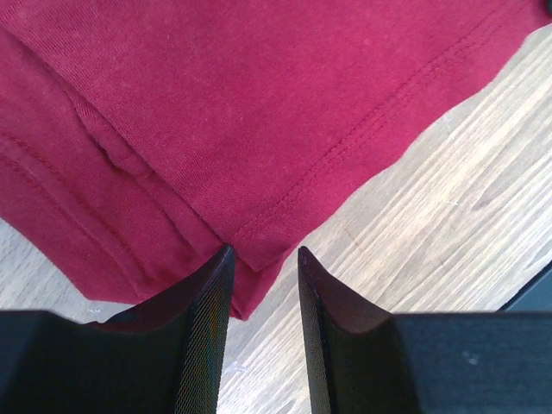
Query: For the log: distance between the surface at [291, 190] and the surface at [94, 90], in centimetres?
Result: Approximately 8.1 centimetres.
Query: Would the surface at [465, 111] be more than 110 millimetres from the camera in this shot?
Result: Yes.
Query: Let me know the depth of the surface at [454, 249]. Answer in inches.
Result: Maybe 8.4 inches.
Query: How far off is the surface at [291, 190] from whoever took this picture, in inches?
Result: I'd say 5.7 inches.
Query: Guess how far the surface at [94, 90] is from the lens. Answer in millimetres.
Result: I'd estimate 111 millimetres.
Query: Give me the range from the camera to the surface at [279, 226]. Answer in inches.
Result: The surface at [279, 226] sits about 5.8 inches away.
